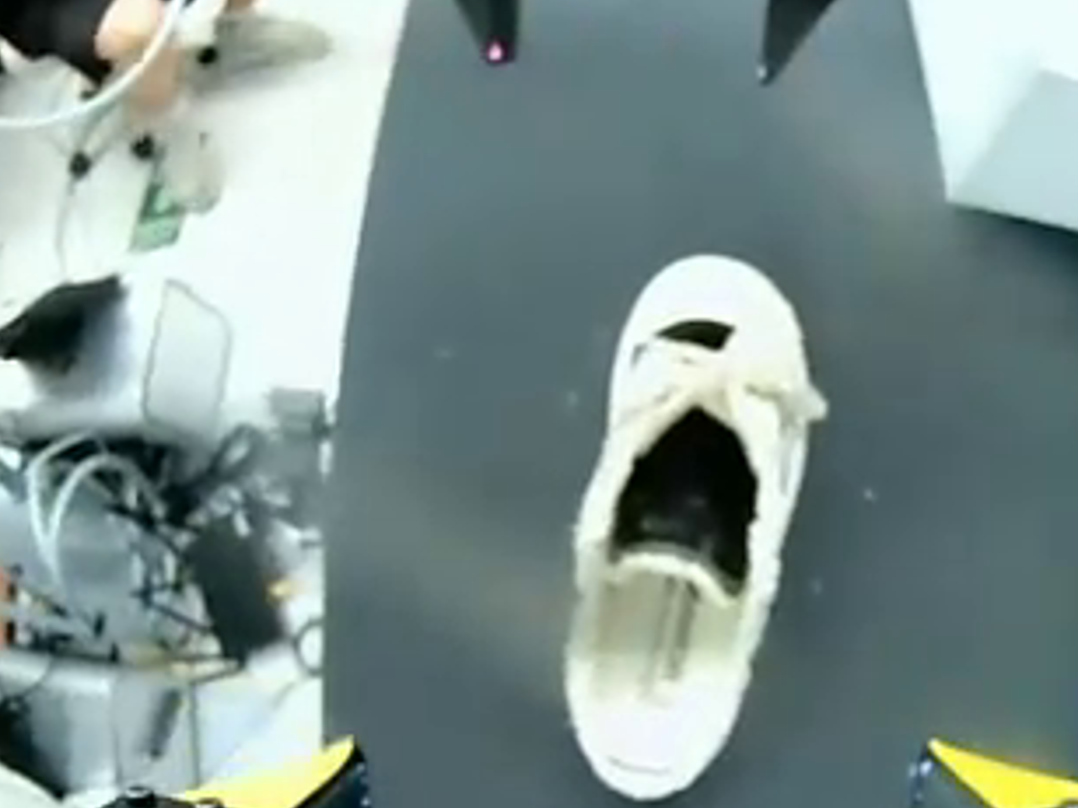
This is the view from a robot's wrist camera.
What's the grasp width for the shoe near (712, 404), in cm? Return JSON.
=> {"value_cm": 7.9}
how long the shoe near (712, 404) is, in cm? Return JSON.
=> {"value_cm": 25.8}
